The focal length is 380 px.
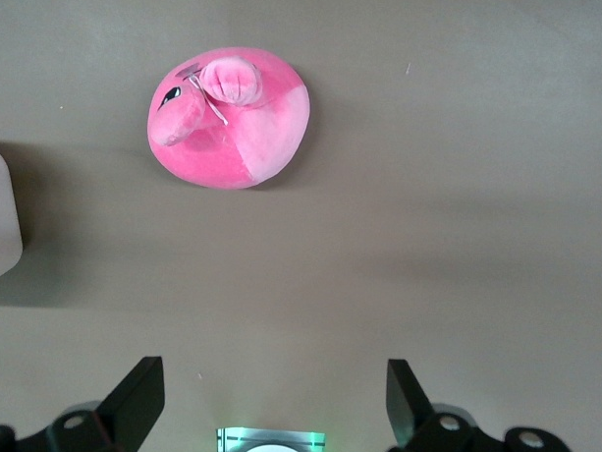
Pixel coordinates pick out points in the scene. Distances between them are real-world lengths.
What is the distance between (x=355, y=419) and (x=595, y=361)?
16.24 inches

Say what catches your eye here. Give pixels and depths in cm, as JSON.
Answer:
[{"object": "box", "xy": [0, 219], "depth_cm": 50.5}, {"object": "toy", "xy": [229, 116], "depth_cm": 37.5}]

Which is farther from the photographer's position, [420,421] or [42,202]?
[42,202]

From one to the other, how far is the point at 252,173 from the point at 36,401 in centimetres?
60.1

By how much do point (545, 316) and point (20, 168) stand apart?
0.818 m

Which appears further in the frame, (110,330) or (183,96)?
(110,330)

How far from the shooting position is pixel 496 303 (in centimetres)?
58.7

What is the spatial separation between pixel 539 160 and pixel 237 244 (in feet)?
1.450

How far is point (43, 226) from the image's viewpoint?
0.562 meters

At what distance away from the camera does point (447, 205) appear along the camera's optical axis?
54.0cm

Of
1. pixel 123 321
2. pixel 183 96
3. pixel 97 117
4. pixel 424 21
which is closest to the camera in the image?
pixel 183 96

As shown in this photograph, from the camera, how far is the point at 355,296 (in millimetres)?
587

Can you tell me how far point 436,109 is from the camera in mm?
500

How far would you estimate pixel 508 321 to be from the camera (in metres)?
0.596

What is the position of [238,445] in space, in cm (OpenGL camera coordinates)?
(-11.5, -40.2, -68.7)

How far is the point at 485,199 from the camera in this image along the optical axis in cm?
53.6

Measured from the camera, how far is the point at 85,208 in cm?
55.2

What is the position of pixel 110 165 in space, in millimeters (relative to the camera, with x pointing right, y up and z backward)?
(-266, 84, -532)
